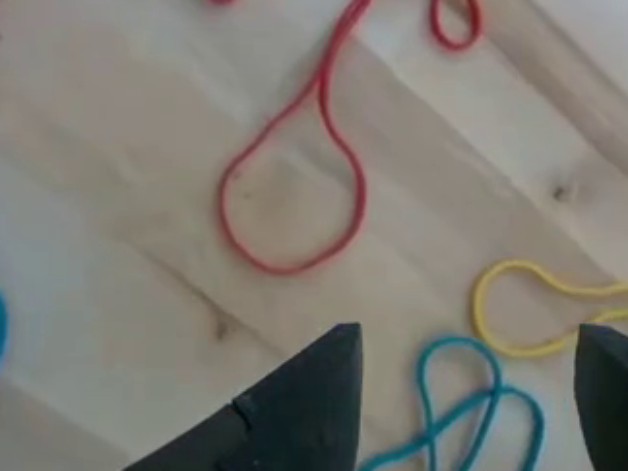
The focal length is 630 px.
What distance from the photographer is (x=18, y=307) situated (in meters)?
0.174

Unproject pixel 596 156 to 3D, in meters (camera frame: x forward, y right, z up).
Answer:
(0.214, 0.101, 0.029)

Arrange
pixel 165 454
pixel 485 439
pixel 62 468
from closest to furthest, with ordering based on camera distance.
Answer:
pixel 165 454 < pixel 62 468 < pixel 485 439

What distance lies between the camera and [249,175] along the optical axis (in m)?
0.187

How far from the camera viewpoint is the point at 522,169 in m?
0.207

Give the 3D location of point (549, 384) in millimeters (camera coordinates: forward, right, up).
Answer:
(208, 82, -52)

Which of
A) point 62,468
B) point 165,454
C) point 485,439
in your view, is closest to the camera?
point 165,454

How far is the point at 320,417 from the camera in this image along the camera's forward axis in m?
0.077

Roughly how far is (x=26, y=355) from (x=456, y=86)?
14.6 cm

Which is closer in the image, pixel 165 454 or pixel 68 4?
pixel 165 454

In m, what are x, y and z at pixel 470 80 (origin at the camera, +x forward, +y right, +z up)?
(0.203, 0.051, 0.051)

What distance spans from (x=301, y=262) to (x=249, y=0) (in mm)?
77

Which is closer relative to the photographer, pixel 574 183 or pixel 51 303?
pixel 51 303

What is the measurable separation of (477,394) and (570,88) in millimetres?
111

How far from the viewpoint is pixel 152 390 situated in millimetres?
180

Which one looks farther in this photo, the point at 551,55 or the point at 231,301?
the point at 551,55

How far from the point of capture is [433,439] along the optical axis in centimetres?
19.7

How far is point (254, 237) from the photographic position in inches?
7.38

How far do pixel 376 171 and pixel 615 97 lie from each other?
97mm

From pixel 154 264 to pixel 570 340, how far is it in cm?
13.9

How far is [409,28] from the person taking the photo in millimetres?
199

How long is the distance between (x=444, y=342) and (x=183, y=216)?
0.289 feet

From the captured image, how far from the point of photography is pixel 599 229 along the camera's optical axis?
0.701 ft
